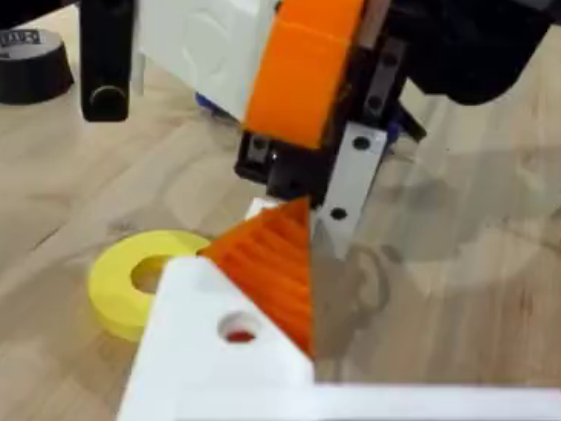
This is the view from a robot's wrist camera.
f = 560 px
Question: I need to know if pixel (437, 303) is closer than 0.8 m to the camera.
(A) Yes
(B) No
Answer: (A) Yes

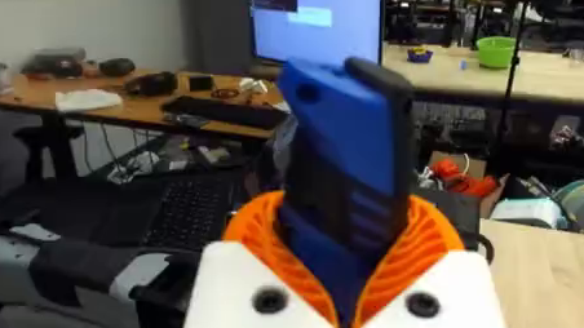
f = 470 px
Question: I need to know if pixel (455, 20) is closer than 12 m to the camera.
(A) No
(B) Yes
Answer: (B) Yes

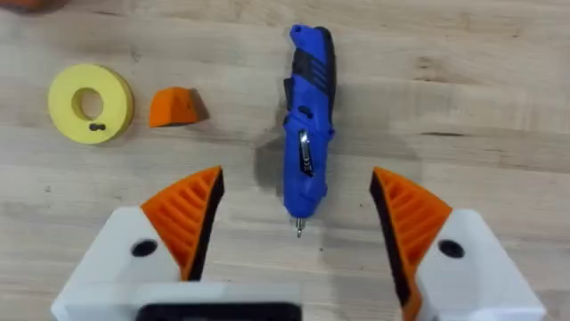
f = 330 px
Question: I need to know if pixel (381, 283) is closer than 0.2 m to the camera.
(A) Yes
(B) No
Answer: (B) No

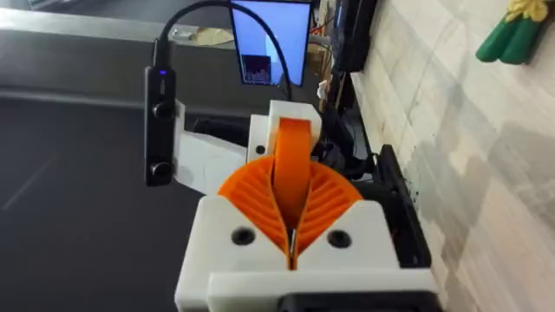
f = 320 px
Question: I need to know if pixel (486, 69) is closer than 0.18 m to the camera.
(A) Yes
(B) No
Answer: (B) No

